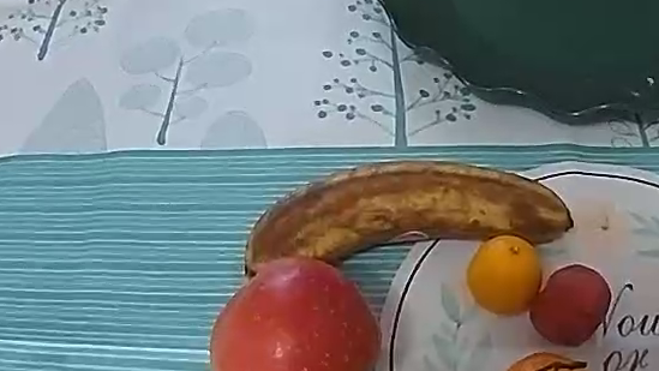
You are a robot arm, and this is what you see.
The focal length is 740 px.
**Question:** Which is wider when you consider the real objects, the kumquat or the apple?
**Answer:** the apple

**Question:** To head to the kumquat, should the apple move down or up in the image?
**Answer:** up

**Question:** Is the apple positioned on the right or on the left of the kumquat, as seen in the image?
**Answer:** left

